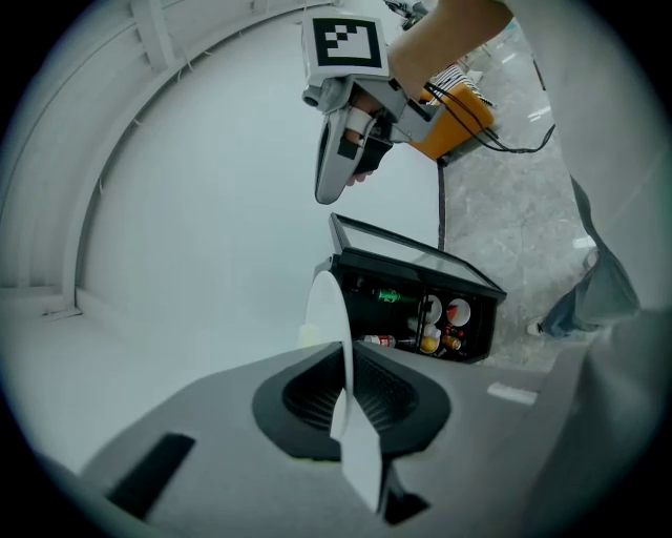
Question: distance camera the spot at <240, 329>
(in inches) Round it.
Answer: 27 inches

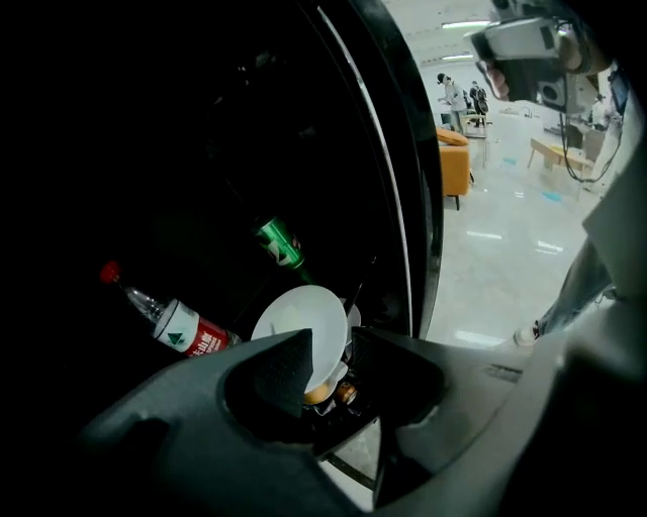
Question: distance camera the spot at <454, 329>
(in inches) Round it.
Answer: 24 inches

